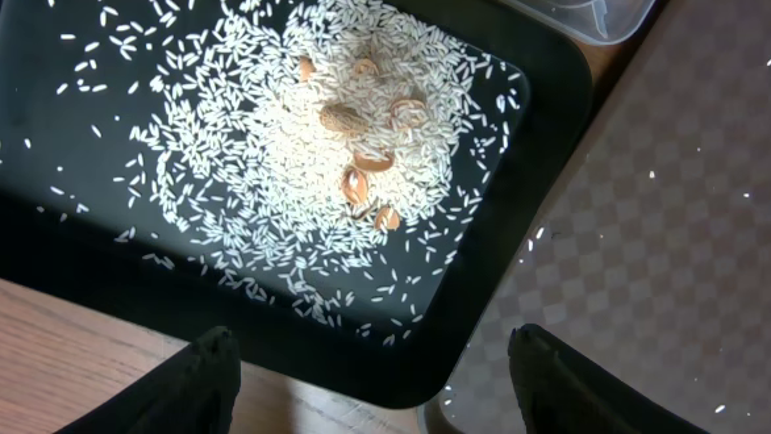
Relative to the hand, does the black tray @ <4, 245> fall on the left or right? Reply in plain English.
From the hand's current position, the black tray @ <4, 245> is to the left.

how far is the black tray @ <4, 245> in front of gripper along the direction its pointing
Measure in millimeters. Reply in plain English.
To be level with the black tray @ <4, 245>, the gripper must still advance 94 millimeters.

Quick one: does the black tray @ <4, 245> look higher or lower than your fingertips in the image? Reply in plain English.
In the image, the black tray @ <4, 245> appears higher than the fingertips.

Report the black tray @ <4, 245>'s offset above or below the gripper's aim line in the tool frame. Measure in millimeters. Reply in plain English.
The gripper's vertical error to the black tray @ <4, 245>, expressed in its own frame, is 33 millimeters down.

